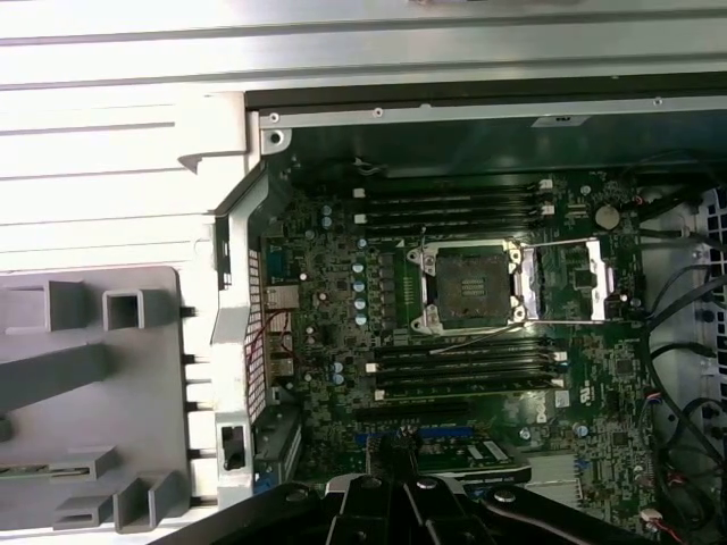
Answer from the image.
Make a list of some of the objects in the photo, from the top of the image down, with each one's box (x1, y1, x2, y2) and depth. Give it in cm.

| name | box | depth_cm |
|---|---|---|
| black cable | [618, 149, 727, 221] | 38.0 |
| green motherboard | [261, 171, 654, 533] | 36.2 |
| black cable | [638, 229, 727, 253] | 37.8 |
| gray plastic tray | [0, 267, 190, 533] | 35.3 |
| black cable | [647, 275, 727, 332] | 31.1 |
| black cable | [640, 333, 724, 466] | 34.8 |
| black cable | [650, 342, 717, 360] | 37.5 |
| black cable | [662, 397, 727, 450] | 35.8 |

